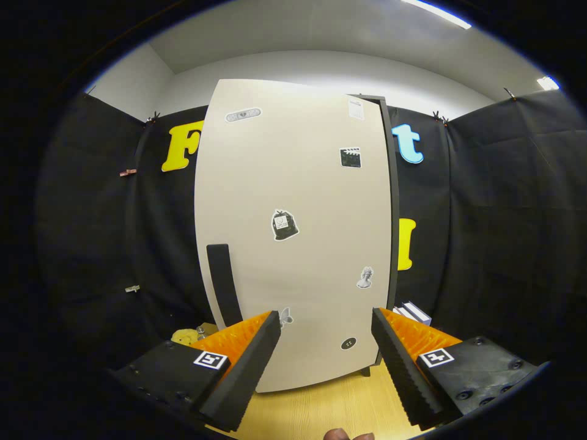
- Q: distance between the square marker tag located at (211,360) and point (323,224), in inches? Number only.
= 10.4
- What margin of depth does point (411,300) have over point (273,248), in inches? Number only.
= 23.4
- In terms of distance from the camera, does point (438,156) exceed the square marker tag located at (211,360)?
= Yes
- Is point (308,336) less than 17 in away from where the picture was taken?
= Yes
